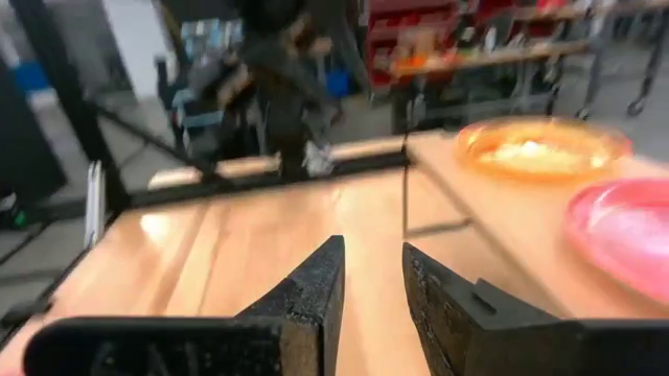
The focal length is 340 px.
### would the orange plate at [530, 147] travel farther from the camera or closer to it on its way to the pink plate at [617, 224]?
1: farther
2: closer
2

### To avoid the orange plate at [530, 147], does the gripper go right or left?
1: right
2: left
2

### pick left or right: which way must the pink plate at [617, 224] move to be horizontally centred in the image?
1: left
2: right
1

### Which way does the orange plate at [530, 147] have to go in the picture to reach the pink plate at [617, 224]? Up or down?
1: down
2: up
1

